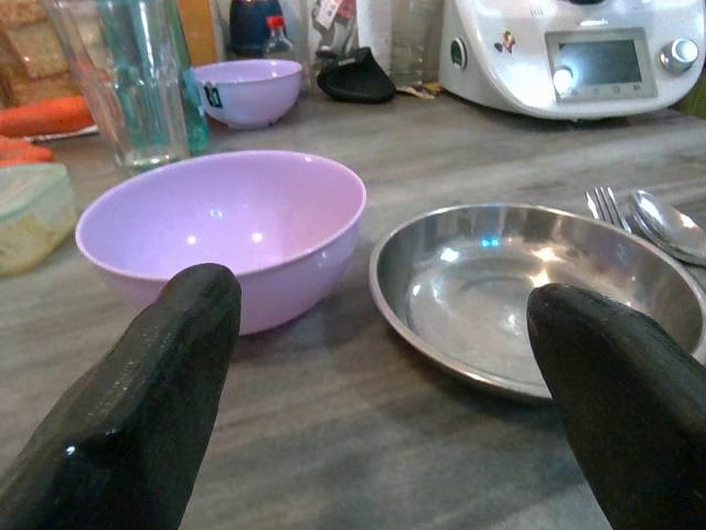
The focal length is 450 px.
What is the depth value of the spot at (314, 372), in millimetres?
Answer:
Approximately 215 millimetres.
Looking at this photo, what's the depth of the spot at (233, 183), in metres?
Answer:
Approximately 0.28 metres.
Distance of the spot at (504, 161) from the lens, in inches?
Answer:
That's 17 inches.
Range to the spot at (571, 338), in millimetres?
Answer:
It's roughly 84 millimetres from the lens.
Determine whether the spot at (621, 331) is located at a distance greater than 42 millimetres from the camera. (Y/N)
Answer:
Y
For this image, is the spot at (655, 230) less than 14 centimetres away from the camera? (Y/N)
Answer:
N
